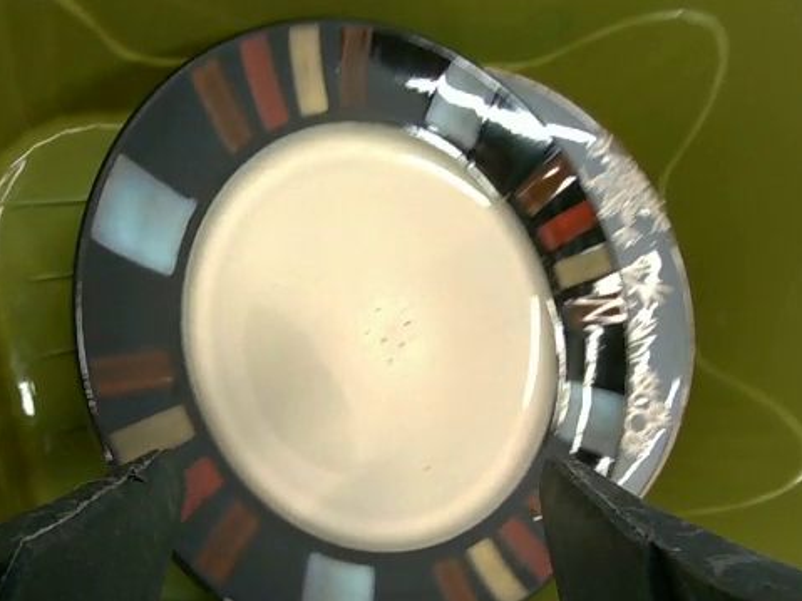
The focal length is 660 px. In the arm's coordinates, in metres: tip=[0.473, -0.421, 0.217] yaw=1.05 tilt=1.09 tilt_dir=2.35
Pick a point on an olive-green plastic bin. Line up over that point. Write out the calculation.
Olive-green plastic bin: pixel (772, 288)
Going straight down, the gripper lands at: (267, 474)
Gap right in the image ≈ 0.266 m
Gap up in the image ≈ 0.097 m
Image right, in the arm's axes = (cos(yaw), sin(yaw)) = (cos(1.05), sin(1.05)) = (0.498, 0.867)
Image up, in the arm's axes = (-sin(yaw), cos(yaw)) = (-0.867, 0.498)
Move = gap right * image right + gap up * image up = 0.266 * (0.498, 0.867) + 0.097 * (-0.867, 0.498) = (0.048, 0.279) m
Target = tip + move = (0.473, -0.421) + (0.048, 0.279) = (0.521, -0.142) m
Length of the move = sqrt(0.048^2 + 0.279^2) = 0.283 m
Lined up to begin with (within 0.02 m)? 0.283 >= 0.02, so no
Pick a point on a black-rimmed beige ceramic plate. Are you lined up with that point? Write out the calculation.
Black-rimmed beige ceramic plate: pixel (364, 330)
Going straight down, the gripper lands at: (267, 474)
Gap right in the image ≈ 0.038 m
Gap up in the image ≈ 0.053 m
Image right, in the arm's axes = (cos(yaw), sin(yaw)) = (cos(1.05), sin(1.05)) = (0.498, 0.867)
Image up, in the arm's axes = (-sin(yaw), cos(yaw)) = (-0.867, 0.498)
Move = gap right * image right + gap up * image up = 0.038 * (0.498, 0.867) + 0.053 * (-0.867, 0.498) = (-0.027, 0.059) m
Target = tip + move = (0.473, -0.421) + (-0.027, 0.059) = (0.446, -0.362) m
Length of the move = sqrt((-0.027)^2 + 0.059^2) = 0.065 m
Lined up (within 0.02 m)? 0.065 >= 0.02, so no
